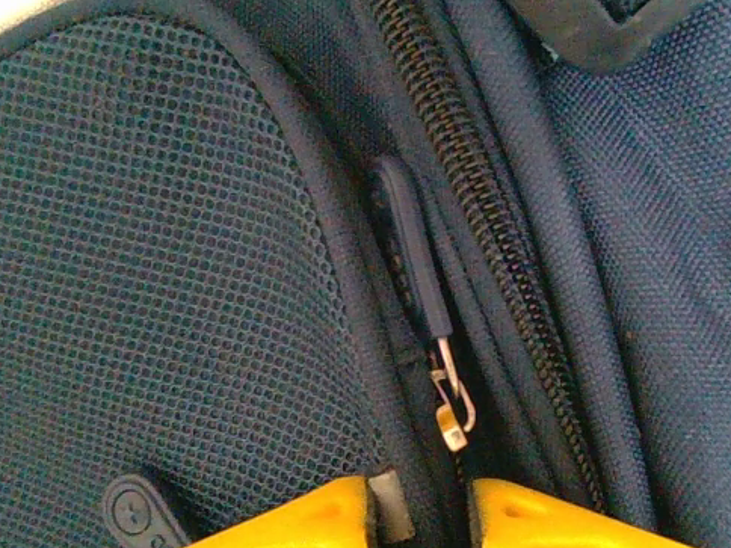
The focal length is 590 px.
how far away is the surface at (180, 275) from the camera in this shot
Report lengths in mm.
around 97 mm

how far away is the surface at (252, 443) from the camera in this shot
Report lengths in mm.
around 95 mm

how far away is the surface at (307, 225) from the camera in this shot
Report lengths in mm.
around 86 mm

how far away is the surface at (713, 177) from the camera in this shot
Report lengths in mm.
around 76 mm

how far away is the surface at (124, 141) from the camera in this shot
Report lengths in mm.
around 97 mm

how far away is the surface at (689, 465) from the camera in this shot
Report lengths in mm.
around 76 mm

